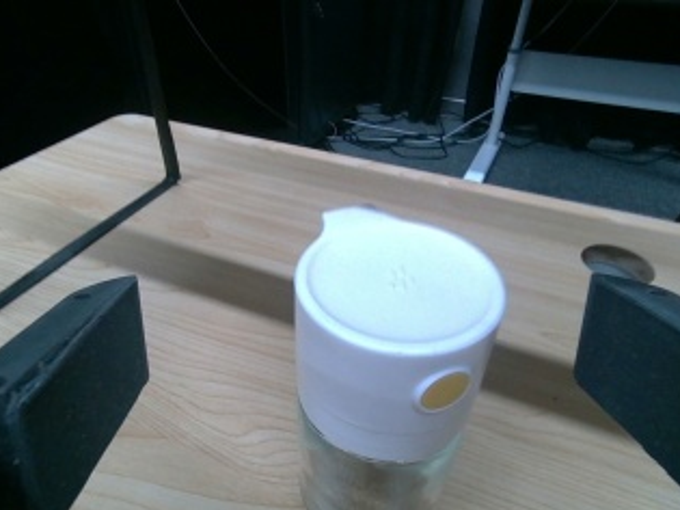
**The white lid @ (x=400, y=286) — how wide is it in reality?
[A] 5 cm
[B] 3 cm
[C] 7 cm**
[A]

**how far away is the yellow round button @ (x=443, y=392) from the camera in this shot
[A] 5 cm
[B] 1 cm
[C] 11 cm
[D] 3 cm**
[C]

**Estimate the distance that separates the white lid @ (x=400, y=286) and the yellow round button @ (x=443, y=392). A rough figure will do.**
3 cm.

